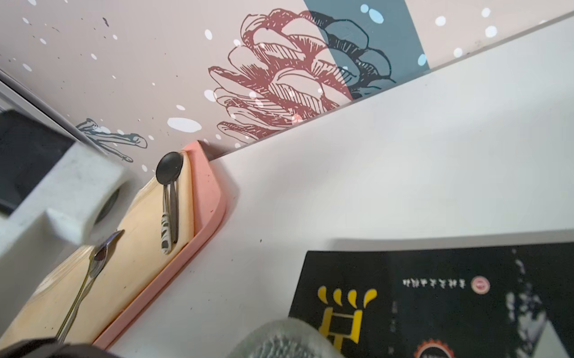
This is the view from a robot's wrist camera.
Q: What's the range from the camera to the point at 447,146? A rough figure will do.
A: 0.20 m
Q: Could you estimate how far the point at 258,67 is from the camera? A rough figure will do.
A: 0.35 m
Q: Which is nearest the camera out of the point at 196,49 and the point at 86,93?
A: the point at 196,49
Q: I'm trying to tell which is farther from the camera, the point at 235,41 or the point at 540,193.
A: the point at 235,41
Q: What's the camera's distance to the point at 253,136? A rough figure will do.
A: 0.44 m
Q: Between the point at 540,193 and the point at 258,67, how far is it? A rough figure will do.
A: 0.29 m
